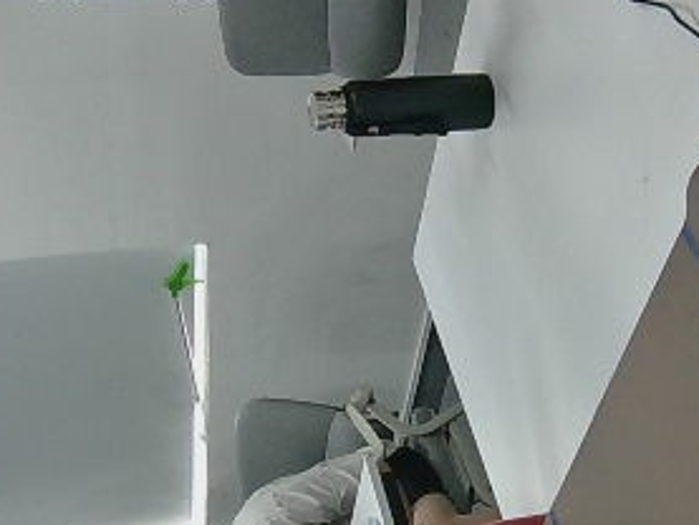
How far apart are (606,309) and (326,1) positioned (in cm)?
164.0

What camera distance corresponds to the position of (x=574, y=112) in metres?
1.244

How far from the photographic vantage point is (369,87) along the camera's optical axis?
1.428 m

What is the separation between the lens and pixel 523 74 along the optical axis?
136.5 centimetres

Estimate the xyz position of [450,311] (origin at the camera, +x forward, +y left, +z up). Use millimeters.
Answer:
(1695, -147, -72)

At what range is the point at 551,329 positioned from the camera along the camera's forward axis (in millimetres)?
1342

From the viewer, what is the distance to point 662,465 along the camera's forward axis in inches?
35.34

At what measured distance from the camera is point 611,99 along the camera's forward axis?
115.1 centimetres

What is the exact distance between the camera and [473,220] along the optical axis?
156.7 centimetres

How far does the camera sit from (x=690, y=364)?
2.759ft

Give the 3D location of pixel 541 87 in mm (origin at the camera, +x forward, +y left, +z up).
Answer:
(1320, -216, 197)

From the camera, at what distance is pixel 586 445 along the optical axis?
1.035 meters

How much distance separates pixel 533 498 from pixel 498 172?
412mm

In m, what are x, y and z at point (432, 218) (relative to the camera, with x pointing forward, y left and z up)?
(1.736, -0.124, 0.065)

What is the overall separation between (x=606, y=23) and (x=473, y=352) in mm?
591
